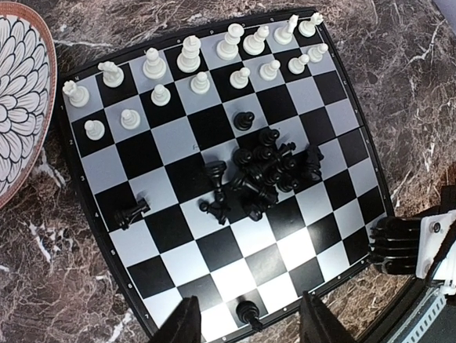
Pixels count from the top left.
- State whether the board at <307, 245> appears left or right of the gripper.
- Right for the board at <307, 245>.
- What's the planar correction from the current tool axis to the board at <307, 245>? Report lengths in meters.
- The sideways and vertical offset from the gripper's axis to the board at <307, 245> is 0.055 meters right and 0.075 meters down.
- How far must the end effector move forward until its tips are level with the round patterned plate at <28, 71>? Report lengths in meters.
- Estimated 0.140 meters.
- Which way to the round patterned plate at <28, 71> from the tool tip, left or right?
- It's left for the round patterned plate at <28, 71>.
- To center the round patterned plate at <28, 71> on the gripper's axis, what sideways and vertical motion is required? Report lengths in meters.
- Move 0.203 meters left and 0.093 meters up.
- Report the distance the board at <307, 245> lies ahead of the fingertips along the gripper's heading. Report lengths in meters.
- I'd say 0.124 meters.
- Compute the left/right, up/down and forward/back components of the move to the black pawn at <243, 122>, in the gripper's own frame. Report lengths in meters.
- Shift 0.004 meters left, 0.031 meters up and 0.150 meters forward.
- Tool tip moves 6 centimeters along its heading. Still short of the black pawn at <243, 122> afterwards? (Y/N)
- Y
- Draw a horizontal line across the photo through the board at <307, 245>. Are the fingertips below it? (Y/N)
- Y.
